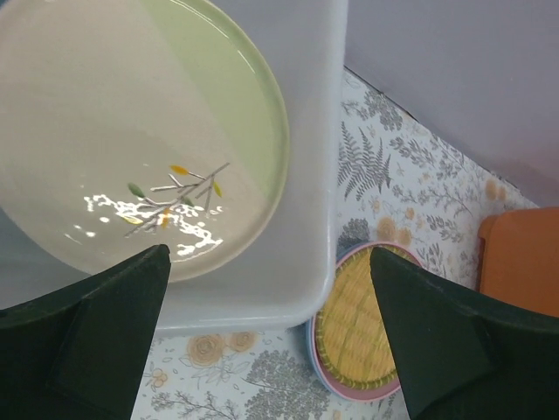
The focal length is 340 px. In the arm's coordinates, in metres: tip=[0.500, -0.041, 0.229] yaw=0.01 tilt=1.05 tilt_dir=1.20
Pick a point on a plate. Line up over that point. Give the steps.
Plate: pixel (144, 135)
Spot straight below the gripper: (185, 246)
Offset right in the image ≈ -0.030 m
Offset up in the image ≈ 0.077 m
Image right, in the arm's axes = (cos(yaw), sin(yaw)) = (cos(0.01), sin(0.01)) = (1.000, 0.010)
Image up, in the arm's axes = (-sin(yaw), cos(yaw)) = (-0.010, 1.000)
Move = offset right * image right + offset up * image up = -0.030 * (1.000, 0.010) + 0.077 * (-0.010, 1.000) = (-0.031, 0.077) m
Target = tip + move = (0.500, -0.041) + (-0.031, 0.077) = (0.469, 0.036) m
Distance to move = sqrt((-0.031)^2 + 0.077^2) = 0.083 m
Lined up already (within 0.02 m)? 0.083 >= 0.02, so no
